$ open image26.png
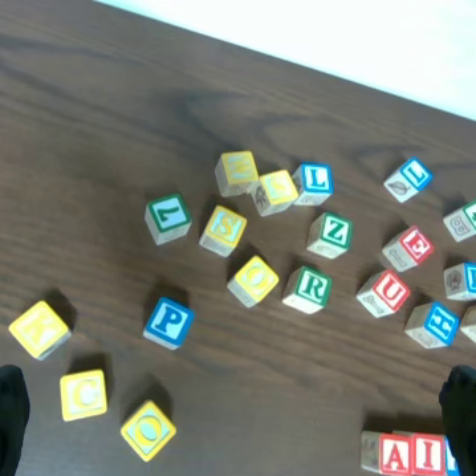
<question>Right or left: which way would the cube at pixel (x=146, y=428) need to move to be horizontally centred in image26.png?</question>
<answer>right</answer>
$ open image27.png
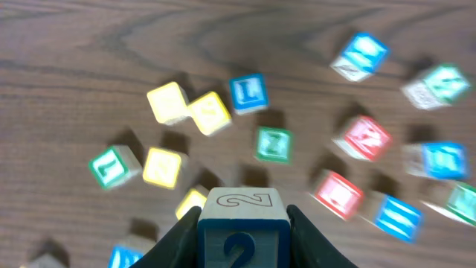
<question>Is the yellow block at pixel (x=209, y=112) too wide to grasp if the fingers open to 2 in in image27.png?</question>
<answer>nope</answer>
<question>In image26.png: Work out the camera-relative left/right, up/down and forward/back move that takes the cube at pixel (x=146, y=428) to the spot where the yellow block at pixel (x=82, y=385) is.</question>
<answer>left 1.8 in, then up 1.3 in, then back 0.1 in</answer>
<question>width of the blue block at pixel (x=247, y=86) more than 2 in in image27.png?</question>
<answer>nope</answer>
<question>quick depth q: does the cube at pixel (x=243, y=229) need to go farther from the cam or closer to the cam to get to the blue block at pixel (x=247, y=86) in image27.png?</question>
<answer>farther</answer>
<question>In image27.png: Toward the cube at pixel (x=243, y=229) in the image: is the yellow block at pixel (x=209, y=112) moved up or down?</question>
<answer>down</answer>
